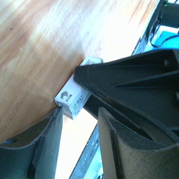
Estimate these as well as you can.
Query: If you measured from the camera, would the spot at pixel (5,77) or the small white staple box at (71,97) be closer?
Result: the spot at pixel (5,77)
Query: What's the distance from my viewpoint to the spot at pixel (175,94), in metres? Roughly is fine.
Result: 0.12 metres
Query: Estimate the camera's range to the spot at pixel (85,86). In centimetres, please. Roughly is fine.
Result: 13 centimetres
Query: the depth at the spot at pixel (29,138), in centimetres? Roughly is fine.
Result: 7 centimetres
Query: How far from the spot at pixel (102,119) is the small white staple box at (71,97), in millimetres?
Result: 35 millimetres
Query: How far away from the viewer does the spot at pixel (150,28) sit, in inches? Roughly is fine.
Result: 17 inches
